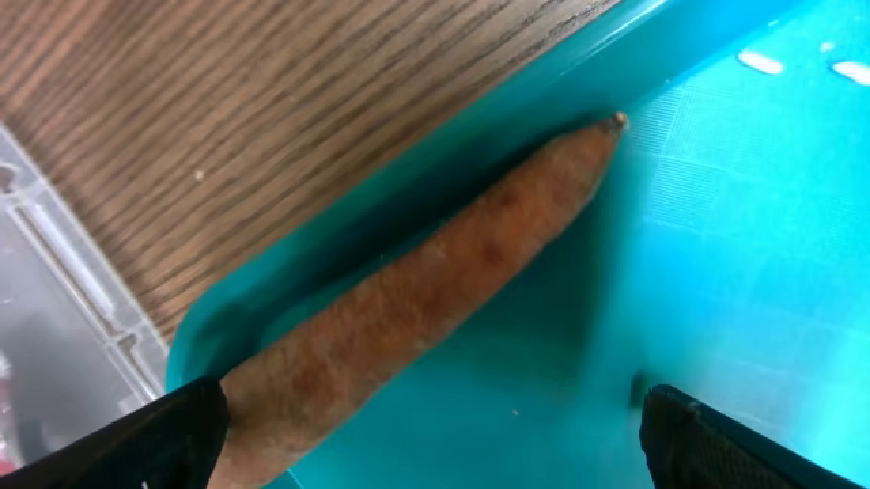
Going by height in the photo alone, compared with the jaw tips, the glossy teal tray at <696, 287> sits higher.
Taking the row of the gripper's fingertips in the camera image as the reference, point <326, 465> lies below it.
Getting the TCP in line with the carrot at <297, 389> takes 1.1 inches to the left and 0.2 inches up.
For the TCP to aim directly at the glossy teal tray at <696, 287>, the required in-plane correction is 2.2 inches to the right and 0.9 inches up.
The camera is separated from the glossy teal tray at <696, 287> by 3.6 inches.
